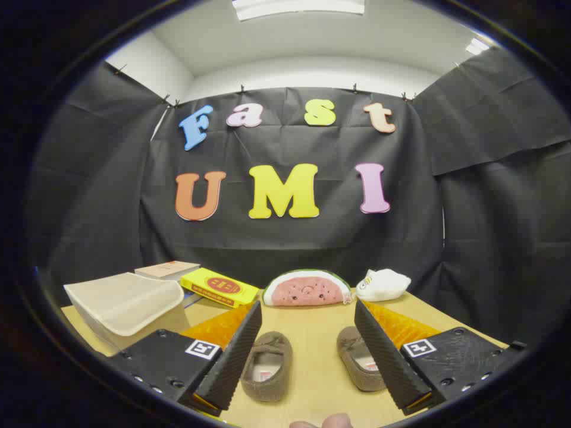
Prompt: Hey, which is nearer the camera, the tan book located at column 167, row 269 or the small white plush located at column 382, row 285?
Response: That would be the small white plush.

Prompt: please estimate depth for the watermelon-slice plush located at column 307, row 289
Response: 582 mm from the camera.

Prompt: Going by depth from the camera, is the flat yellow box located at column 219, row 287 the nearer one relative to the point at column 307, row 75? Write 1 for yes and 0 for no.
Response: 1

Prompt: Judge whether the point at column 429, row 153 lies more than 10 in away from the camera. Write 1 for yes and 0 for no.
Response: 1

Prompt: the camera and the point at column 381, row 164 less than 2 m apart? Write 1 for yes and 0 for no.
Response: 1

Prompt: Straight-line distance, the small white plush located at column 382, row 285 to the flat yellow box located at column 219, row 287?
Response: They're about 562 mm apart.

